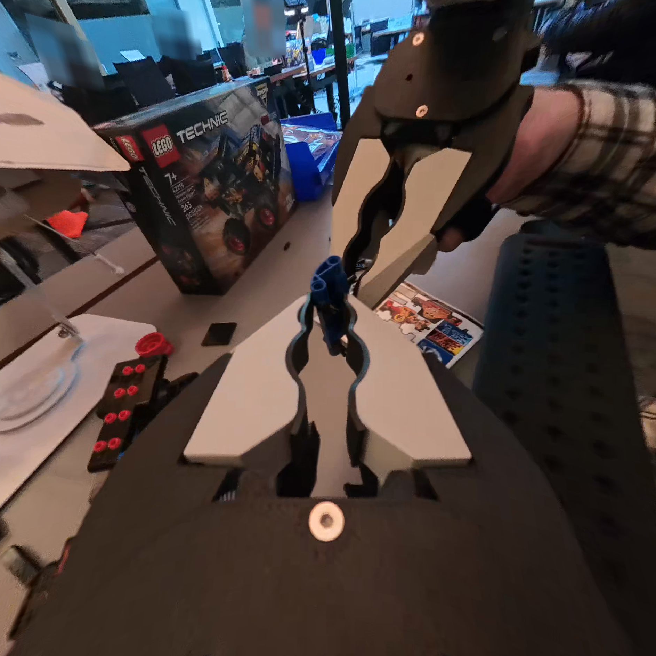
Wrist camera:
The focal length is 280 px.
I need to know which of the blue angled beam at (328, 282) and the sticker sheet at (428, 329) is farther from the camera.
the sticker sheet
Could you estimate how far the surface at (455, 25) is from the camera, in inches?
5.4 in
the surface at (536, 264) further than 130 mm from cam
yes
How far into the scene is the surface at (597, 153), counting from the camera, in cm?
18.1 cm
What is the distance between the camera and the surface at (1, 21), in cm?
419.2 cm
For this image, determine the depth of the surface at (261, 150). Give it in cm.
40.3 cm
